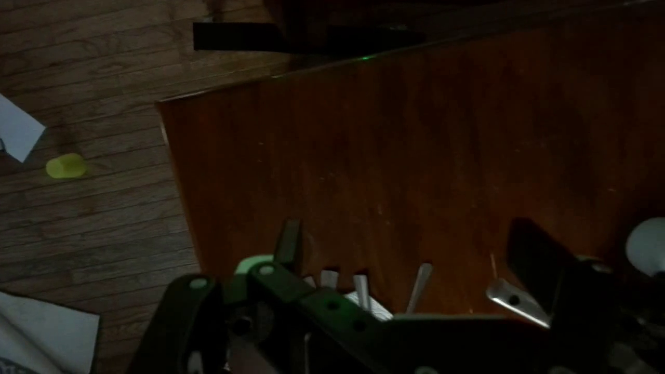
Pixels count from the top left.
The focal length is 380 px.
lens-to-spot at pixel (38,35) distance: 3.9 ft
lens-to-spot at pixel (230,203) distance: 1.5 ft
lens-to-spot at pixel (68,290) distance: 4.5 ft
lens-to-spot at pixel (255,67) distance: 4.0 ft
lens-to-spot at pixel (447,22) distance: 3.9 ft
